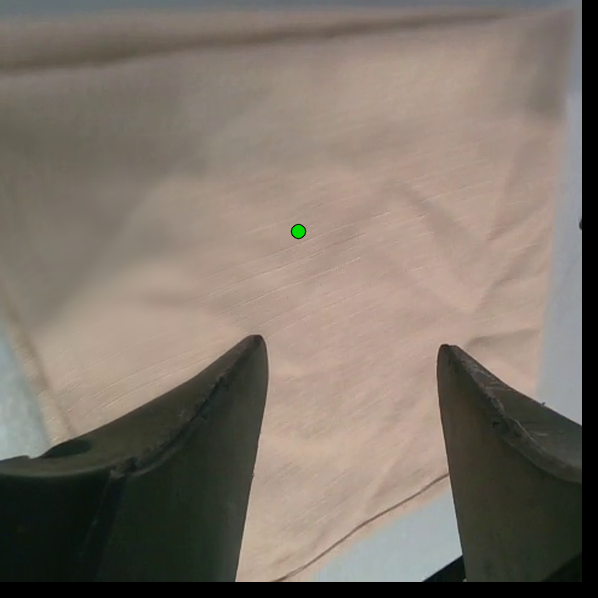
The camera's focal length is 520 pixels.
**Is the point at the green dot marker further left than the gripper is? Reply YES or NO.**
YES.

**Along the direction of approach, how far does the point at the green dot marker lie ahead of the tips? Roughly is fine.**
0.06 metres.

